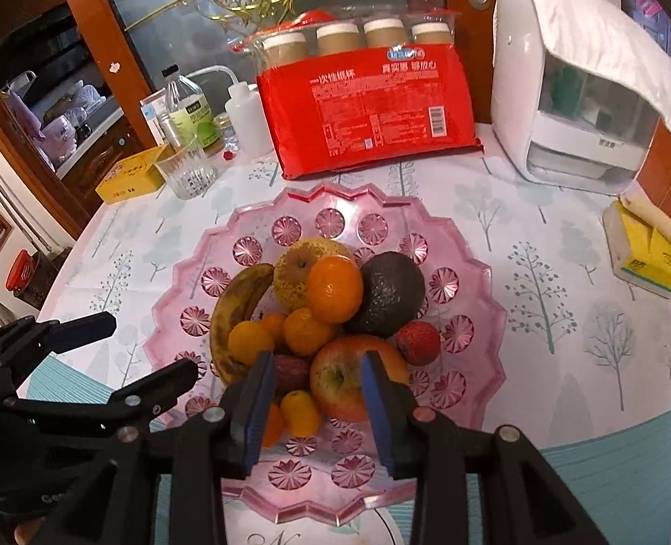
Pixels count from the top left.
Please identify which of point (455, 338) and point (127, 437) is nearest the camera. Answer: point (127, 437)
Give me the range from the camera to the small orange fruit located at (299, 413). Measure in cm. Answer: about 18.6 cm
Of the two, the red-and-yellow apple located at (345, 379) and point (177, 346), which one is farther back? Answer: point (177, 346)
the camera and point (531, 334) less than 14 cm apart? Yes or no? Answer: no
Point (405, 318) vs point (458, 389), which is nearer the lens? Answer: point (458, 389)
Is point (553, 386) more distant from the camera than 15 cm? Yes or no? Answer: yes
